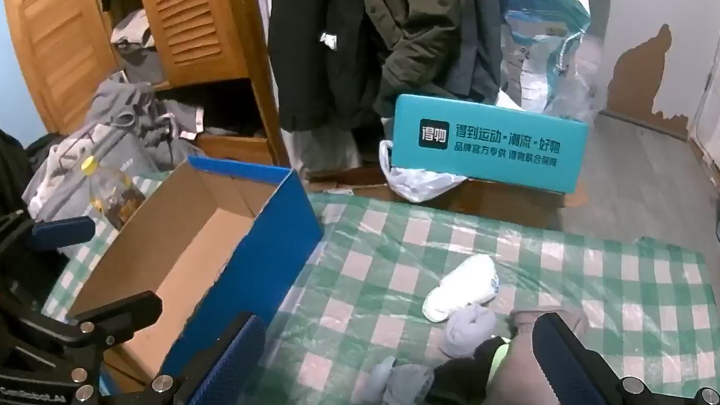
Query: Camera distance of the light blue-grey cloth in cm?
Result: roughly 25.6 cm
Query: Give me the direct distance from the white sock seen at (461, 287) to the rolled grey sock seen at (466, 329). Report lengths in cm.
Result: roughly 5.2 cm
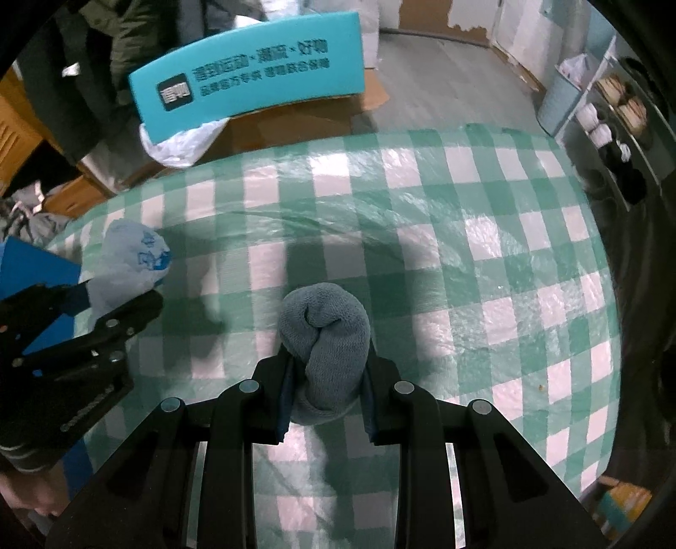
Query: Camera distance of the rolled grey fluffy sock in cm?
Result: roughly 9.0 cm
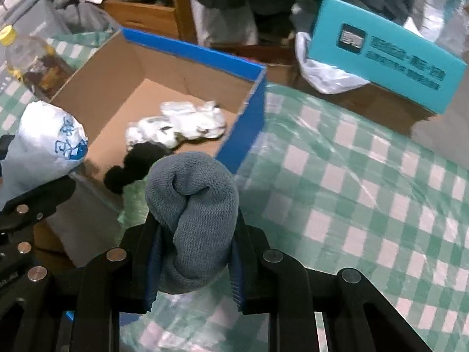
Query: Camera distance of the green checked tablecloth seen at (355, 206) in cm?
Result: roughly 29.3 cm
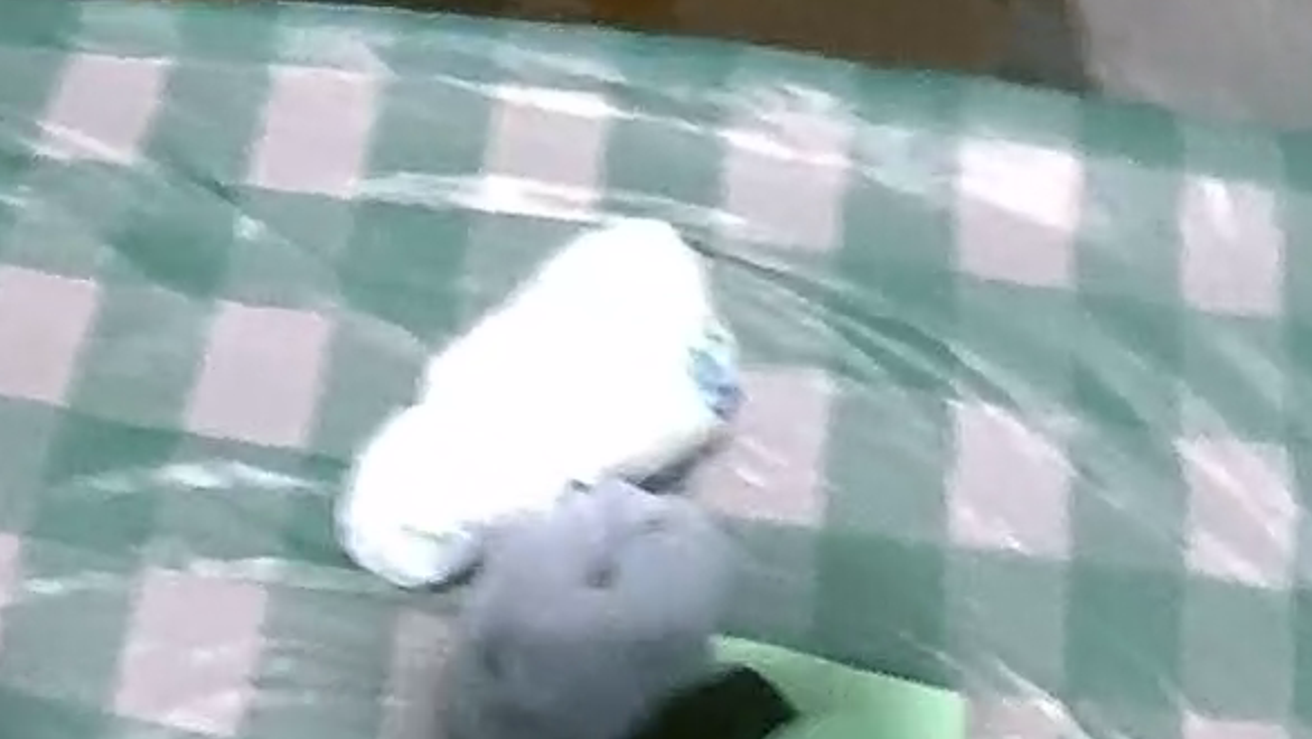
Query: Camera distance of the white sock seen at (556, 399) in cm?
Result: roughly 28.3 cm
